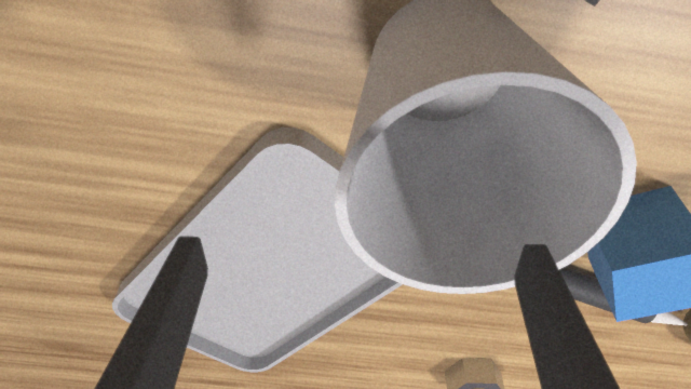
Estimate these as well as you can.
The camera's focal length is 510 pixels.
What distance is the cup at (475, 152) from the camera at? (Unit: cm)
18.5
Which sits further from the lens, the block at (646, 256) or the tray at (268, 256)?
tray
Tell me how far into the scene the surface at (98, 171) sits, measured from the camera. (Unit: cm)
22.6
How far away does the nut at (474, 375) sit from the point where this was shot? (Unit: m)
0.314
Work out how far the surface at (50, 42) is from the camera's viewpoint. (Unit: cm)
18.6
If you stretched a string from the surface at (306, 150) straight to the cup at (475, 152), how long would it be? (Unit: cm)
6.5
